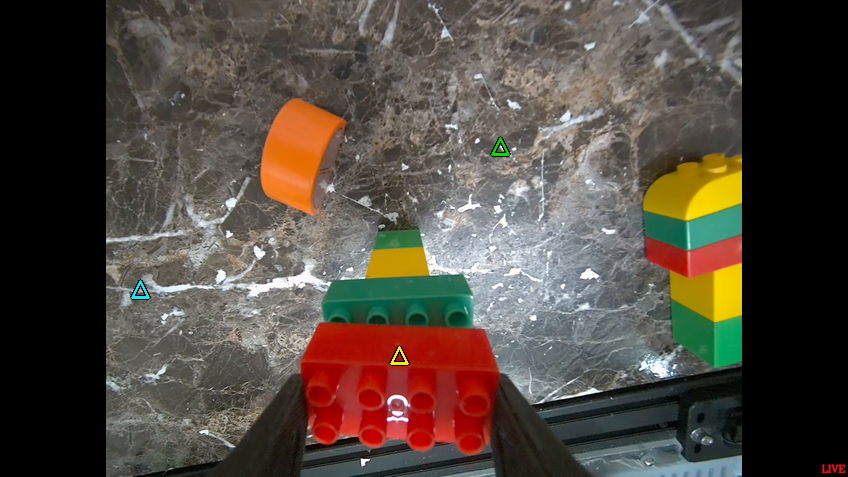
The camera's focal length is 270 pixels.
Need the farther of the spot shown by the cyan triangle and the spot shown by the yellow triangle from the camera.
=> I'd go with the spot shown by the cyan triangle.
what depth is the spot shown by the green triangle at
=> 18.9 cm or so.
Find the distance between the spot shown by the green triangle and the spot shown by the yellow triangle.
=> 15.2 cm or so.
